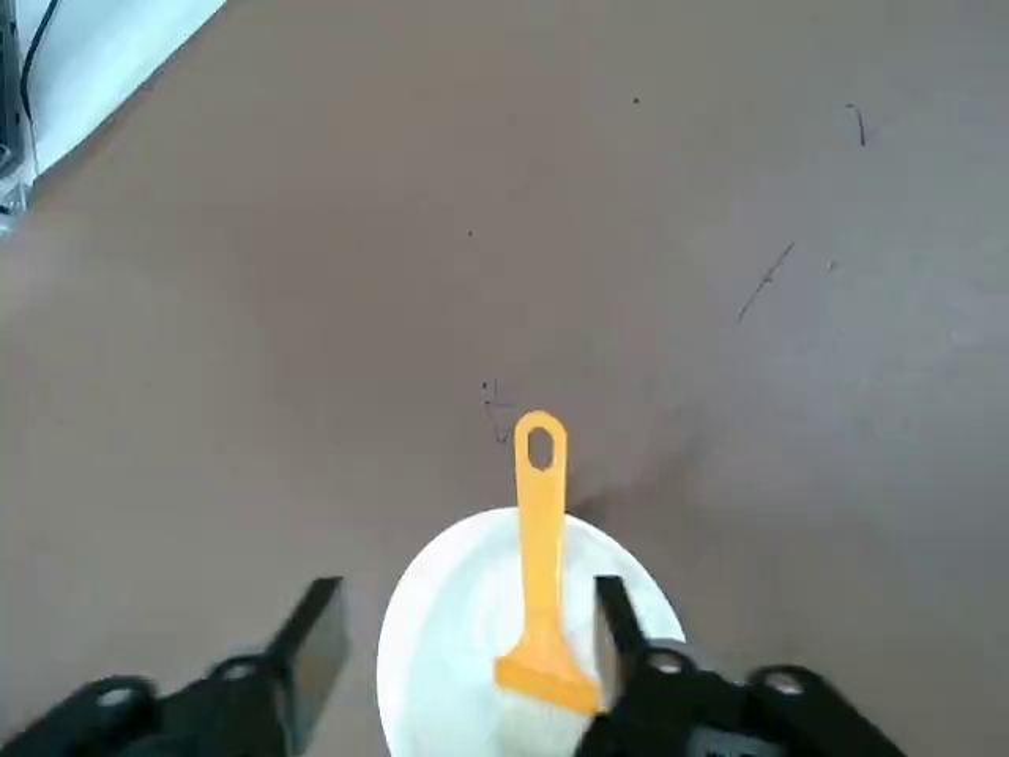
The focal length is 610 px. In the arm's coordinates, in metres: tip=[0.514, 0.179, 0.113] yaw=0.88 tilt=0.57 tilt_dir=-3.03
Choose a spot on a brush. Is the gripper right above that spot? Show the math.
Brush: at (547, 697)
Spot straight below the gripper: (569, 581)
Offset right in the image ~ -0.016 m
Offset up in the image ~ -0.044 m
Image right, in the arm's axes = (cos(yaw), sin(yaw)) = (cos(0.88), sin(0.88)) = (0.637, 0.771)
Image up, in the arm's axes = (-sin(yaw), cos(yaw)) = (-0.771, 0.637)
Move = offset right * image right + offset up * image up = -0.016 * (0.637, 0.771) + (-0.044) * (-0.771, 0.637) = (0.024, -0.040) m
Target = tip + move = (0.514, 0.179) + (0.024, -0.040) = (0.538, 0.139) m
Distance to move = sqrt(0.024**2 + (-0.040)**2) = 0.047 m
Lined up (within 0.02 m)? 0.047 >= 0.02, so no
